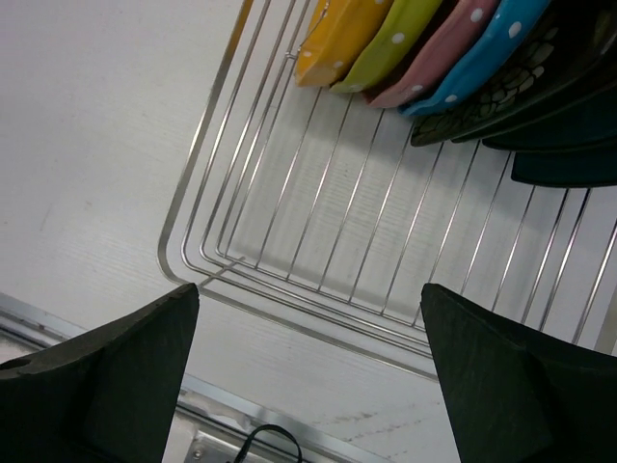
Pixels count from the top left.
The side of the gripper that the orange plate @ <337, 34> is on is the right.
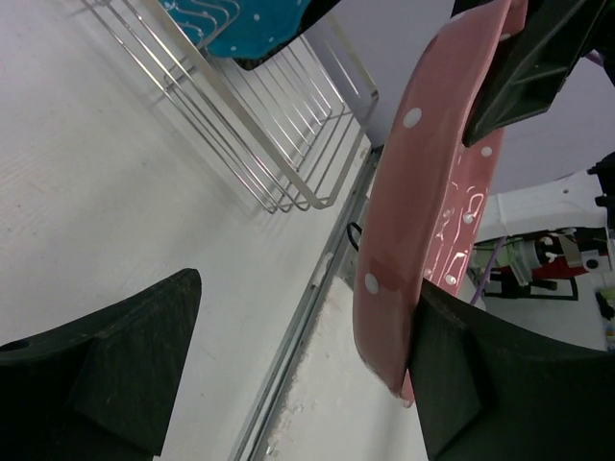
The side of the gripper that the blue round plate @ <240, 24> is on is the left.
